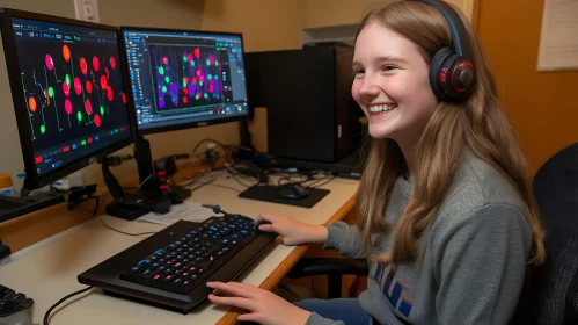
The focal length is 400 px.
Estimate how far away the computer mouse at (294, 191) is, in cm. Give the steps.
Edges: (277, 191), (308, 191)
Actual size ≈ 9.9 cm
Size in pixels = 308 - 277 = 31 px
Distance = focal length · actual size / size in pixels = 400 · 9.9 / 31 = 127.7 cm
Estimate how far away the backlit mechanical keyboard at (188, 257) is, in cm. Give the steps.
Edges: (77, 280), (275, 235)
Actual size ≈ 39.4 cm
Size in pixels = √((275 - 77)² + (280 - 235)²) = 203 px
Distance = focal length · actual size / size in pixels = 400 · 39.4 / 203 = 77.6 cm
